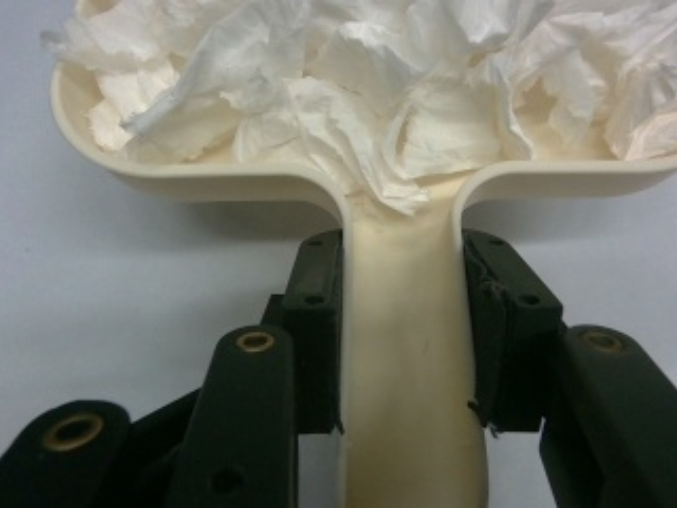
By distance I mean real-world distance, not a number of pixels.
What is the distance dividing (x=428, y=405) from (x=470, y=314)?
19 mm

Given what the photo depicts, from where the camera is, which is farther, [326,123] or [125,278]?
[125,278]

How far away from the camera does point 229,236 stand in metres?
0.17

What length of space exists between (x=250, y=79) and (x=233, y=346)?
8.0 centimetres

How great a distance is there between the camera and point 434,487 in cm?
8.0

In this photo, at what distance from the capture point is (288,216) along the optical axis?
0.571ft

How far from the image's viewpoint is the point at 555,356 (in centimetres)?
6.9

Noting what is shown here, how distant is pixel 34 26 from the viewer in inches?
9.48

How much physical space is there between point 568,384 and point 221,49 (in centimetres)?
10.8

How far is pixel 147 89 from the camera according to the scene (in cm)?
13.1

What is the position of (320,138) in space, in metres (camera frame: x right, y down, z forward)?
(-0.004, -0.029, 0.116)

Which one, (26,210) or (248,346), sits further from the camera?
(26,210)

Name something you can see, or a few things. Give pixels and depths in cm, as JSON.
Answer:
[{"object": "tissue", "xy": [386, 73], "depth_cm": 11.4}, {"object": "dustpan handle", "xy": [407, 350], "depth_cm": 9.2}]

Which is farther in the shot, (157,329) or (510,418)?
(157,329)

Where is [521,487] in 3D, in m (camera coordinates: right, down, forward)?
(0.050, 0.063, 0.122)

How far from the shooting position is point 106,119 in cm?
12.3

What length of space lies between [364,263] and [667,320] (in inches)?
4.65

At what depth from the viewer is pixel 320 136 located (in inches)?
4.60
